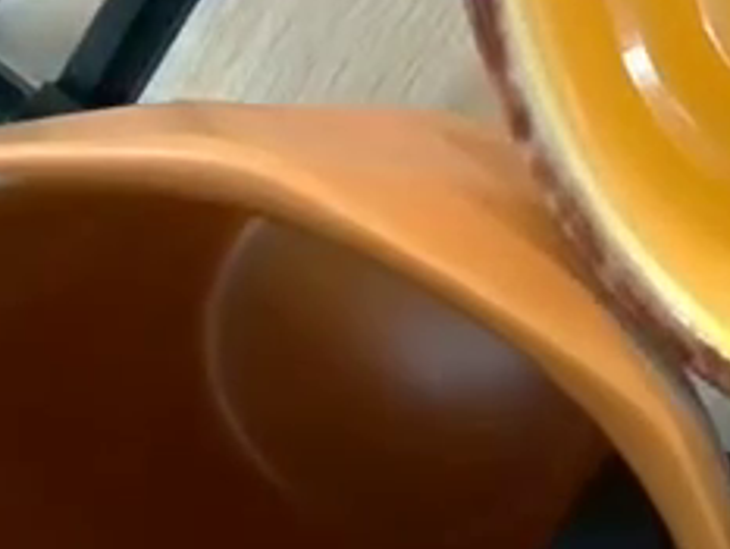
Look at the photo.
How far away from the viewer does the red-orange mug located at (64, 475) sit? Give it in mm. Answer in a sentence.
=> I'd say 143 mm.
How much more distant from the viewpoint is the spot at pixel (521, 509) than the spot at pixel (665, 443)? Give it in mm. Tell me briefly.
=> By about 78 mm.
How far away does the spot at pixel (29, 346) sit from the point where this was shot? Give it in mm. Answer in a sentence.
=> The depth is 134 mm.
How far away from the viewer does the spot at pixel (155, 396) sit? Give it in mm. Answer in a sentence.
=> Its depth is about 151 mm.
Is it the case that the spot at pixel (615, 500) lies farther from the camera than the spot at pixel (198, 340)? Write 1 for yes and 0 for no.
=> 0
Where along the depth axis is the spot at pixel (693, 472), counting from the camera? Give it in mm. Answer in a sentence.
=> I'd estimate 67 mm.
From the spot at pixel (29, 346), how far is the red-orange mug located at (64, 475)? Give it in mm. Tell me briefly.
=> About 20 mm, straight-line.
